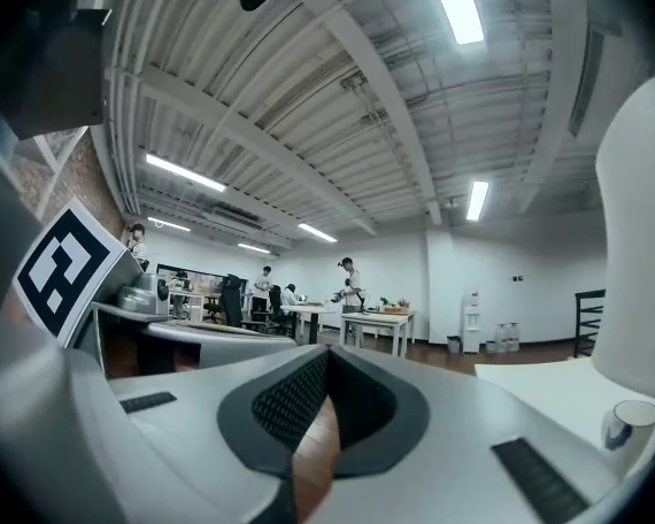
<question>Quick one: depth of pixel <451, 136>? Tell me briefly.</question>
<answer>Looks like 1.60 meters.</answer>
<question>What is the range offset of pixel <333, 263> behind pixel <442, 255>? Tell me briefly.</question>
<answer>by 1.79 meters</answer>
<question>Pixel <362, 243> is how far from the camera? Tell me briefly.</question>
<answer>4.57 meters, roughly.</answer>
<question>does pixel <462, 261> sit further than 6.2 meters away from the lens</question>
<answer>Nope.</answer>
